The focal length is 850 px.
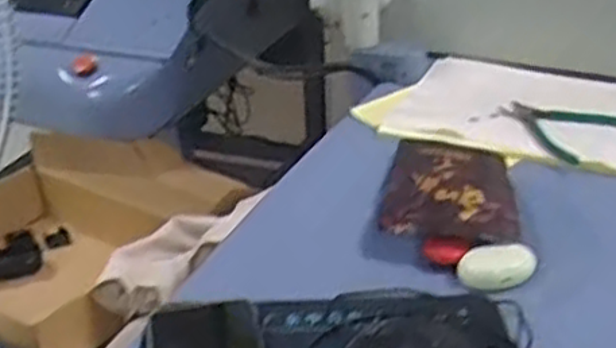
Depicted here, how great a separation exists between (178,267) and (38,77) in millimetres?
686

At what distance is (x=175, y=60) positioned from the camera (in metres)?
1.484

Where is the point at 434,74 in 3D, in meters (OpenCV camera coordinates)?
(0.148, -0.114, 0.997)

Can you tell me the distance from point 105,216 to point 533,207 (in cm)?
70.7

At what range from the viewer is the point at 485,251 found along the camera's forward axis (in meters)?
0.684

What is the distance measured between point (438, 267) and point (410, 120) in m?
0.222

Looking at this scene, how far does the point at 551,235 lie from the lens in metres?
0.707

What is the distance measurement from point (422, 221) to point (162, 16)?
2.979 ft

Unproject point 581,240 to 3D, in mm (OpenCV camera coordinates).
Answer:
(225, 55, 684)

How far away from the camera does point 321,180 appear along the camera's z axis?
0.861 metres

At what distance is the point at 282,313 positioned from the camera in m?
0.615

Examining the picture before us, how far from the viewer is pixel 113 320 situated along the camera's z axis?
3.310 ft

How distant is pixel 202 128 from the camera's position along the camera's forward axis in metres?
2.586

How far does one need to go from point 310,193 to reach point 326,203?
2.1 centimetres

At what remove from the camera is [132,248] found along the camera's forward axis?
100.7 cm

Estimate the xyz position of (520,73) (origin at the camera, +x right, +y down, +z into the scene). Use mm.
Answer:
(246, -115, 983)

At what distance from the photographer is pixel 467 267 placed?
2.256 feet
